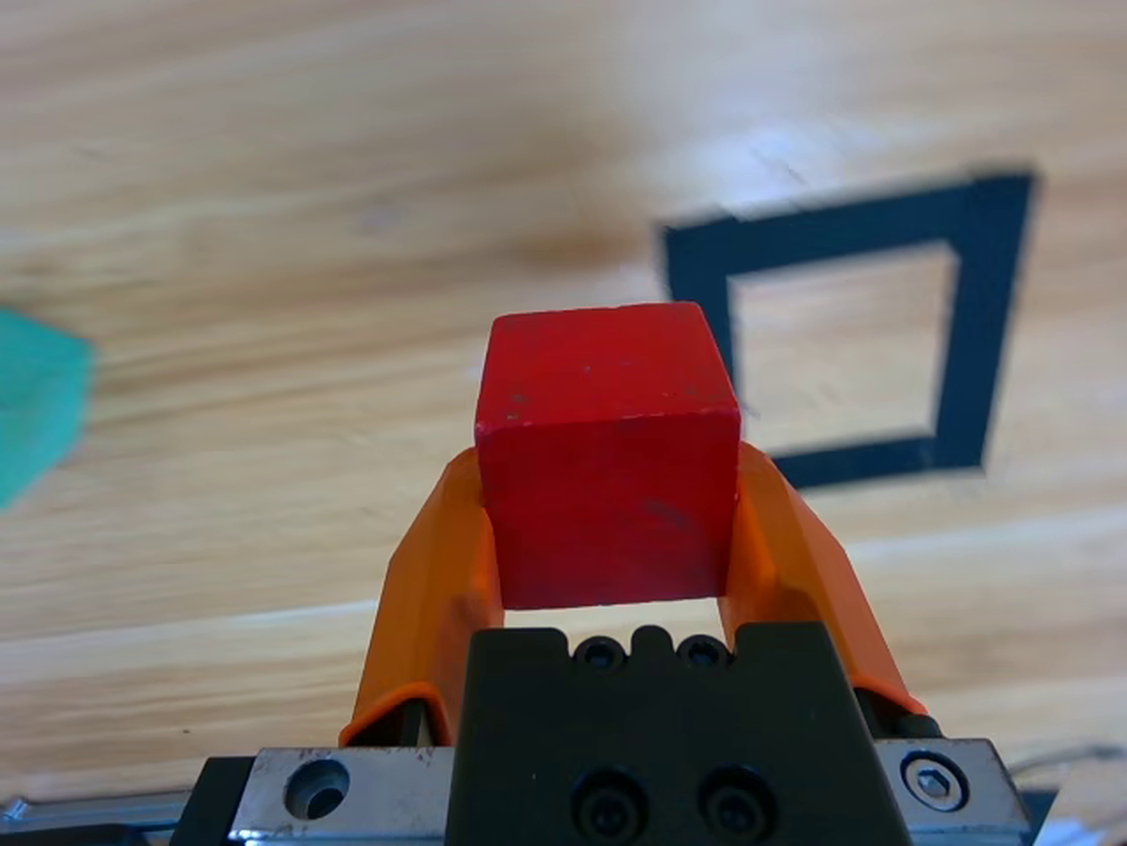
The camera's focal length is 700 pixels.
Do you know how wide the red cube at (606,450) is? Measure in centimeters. approximately 4.2cm
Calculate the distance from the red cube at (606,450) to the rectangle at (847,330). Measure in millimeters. approximately 131mm
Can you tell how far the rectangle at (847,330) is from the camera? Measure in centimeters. approximately 20.9cm
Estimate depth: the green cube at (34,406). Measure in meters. approximately 0.194m
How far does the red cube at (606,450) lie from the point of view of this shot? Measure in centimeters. approximately 11.1cm
